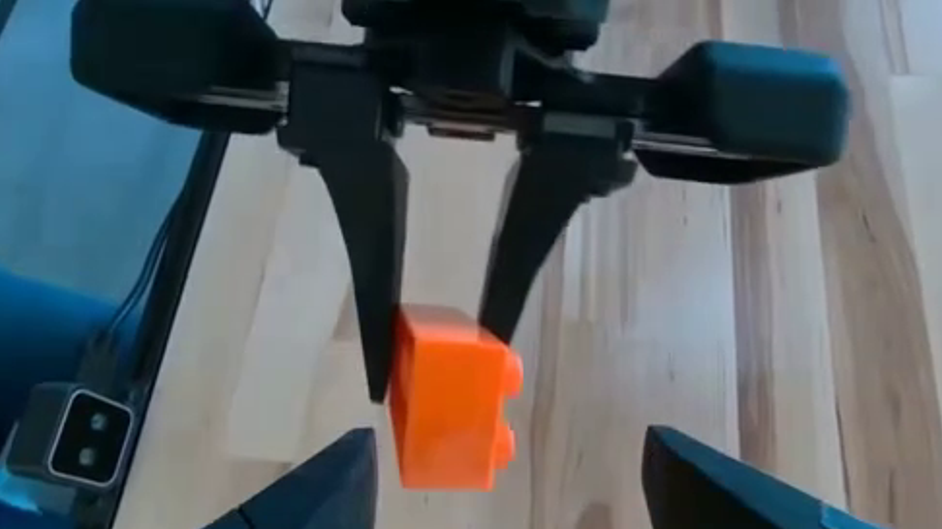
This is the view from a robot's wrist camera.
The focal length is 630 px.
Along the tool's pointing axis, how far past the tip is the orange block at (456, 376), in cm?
3.5
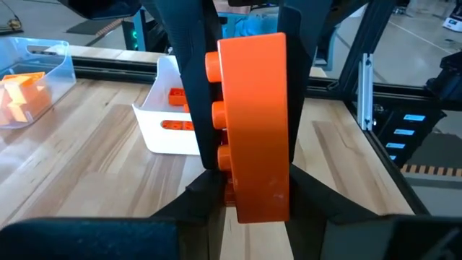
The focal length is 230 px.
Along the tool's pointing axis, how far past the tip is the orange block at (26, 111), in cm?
27.0
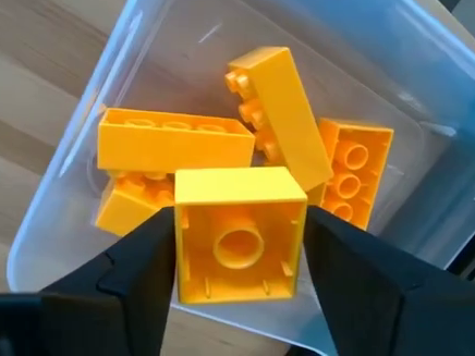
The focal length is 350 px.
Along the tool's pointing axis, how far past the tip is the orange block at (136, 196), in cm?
4.1
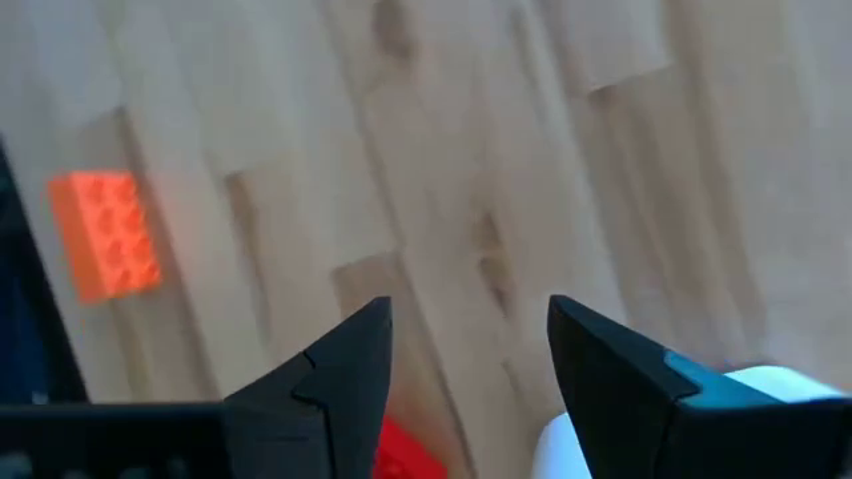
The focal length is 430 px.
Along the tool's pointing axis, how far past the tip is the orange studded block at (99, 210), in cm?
11.3
